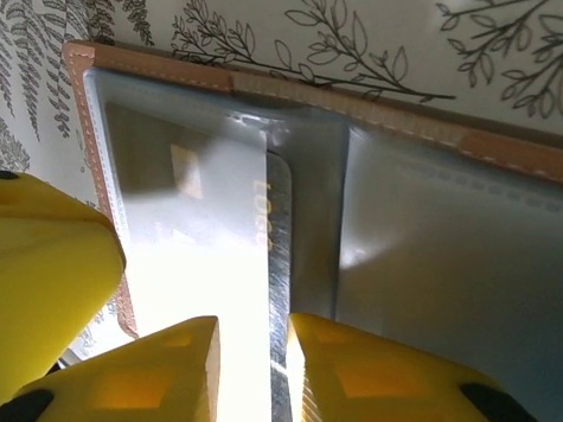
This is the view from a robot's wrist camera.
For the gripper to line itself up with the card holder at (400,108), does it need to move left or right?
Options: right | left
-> right
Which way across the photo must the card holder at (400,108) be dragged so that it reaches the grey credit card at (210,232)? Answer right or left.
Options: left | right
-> left
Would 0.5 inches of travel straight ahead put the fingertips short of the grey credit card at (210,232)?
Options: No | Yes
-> Yes
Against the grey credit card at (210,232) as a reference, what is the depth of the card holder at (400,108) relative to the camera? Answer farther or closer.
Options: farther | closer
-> closer
